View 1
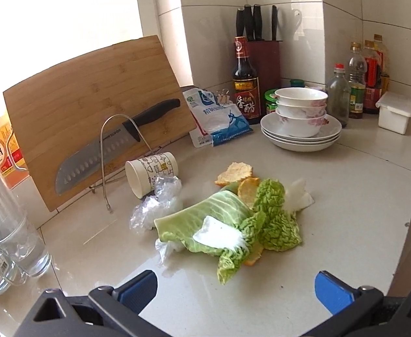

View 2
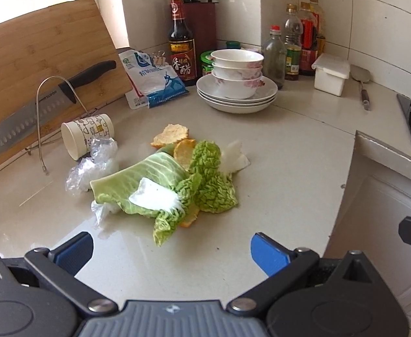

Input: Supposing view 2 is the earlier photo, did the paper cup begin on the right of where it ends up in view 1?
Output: no
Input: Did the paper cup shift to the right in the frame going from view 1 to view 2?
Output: no
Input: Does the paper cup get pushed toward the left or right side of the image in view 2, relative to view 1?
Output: left
